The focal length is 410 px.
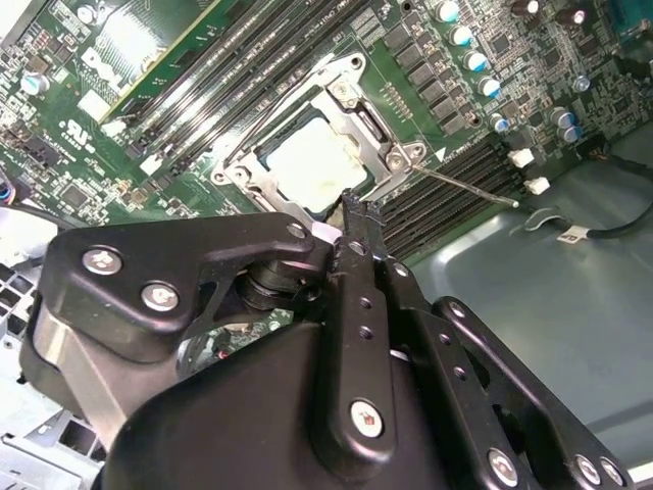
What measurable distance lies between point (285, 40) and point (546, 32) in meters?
0.121

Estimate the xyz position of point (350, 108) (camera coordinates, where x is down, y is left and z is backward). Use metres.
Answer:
(-0.067, -0.013, -0.202)

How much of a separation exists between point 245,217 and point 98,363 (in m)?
0.051

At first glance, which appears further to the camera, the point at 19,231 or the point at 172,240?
the point at 19,231

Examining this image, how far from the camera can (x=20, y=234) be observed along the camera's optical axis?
260 millimetres

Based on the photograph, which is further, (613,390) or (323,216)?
(323,216)

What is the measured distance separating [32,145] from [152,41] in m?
0.088

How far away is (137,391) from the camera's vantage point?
0.213 feet

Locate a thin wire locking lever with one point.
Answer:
(464, 186)

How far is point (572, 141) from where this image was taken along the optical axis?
20.6cm

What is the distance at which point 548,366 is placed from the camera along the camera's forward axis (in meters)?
0.164

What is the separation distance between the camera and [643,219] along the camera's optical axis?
176 mm

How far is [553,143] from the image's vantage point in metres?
0.215

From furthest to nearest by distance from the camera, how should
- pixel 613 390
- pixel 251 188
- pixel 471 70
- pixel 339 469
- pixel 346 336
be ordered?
pixel 251 188, pixel 471 70, pixel 613 390, pixel 346 336, pixel 339 469

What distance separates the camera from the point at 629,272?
0.552 ft

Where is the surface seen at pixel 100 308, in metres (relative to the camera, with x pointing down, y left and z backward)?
(0.011, 0.036, -0.065)

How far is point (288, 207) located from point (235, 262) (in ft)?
0.444

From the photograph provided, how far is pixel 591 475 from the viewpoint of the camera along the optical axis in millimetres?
77
